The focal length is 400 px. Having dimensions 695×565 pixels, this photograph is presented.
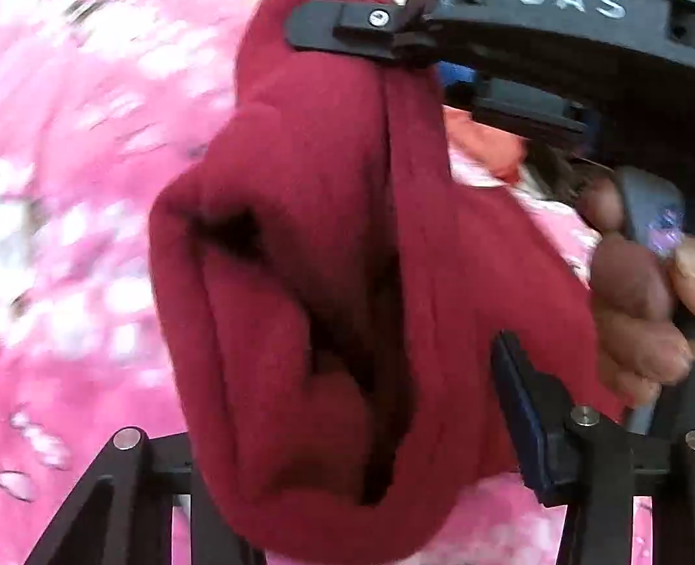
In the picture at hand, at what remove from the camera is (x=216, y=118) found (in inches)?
7.50

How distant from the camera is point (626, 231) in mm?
93

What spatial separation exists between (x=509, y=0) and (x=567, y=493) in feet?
0.34

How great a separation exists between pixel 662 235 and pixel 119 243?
18.3 centimetres

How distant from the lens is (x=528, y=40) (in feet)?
0.21

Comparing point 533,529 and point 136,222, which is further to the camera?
point 533,529

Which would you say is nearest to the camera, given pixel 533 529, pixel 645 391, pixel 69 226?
pixel 645 391

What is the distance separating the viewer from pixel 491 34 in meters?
0.07

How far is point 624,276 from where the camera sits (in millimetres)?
91

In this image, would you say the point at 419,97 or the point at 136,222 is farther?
the point at 136,222

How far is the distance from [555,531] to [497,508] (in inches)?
2.20

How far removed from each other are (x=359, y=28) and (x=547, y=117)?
0.08 m

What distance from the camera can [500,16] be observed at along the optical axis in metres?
0.06

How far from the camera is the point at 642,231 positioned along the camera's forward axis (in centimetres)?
8.8

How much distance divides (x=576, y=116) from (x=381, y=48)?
0.261 ft

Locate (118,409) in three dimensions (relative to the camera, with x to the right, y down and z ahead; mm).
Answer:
(-85, 47, 124)

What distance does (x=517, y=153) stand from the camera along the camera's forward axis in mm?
876

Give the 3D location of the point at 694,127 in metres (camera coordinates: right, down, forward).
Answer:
(0.081, -0.035, 0.063)

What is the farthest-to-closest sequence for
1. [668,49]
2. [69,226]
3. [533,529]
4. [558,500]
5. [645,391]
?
[533,529], [69,226], [645,391], [558,500], [668,49]

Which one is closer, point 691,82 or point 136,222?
point 691,82

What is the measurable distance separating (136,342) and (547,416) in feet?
0.46

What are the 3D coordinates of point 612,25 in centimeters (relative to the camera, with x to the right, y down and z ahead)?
(4.7, -4.7, 5.0)

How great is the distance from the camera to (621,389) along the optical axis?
0.330ft
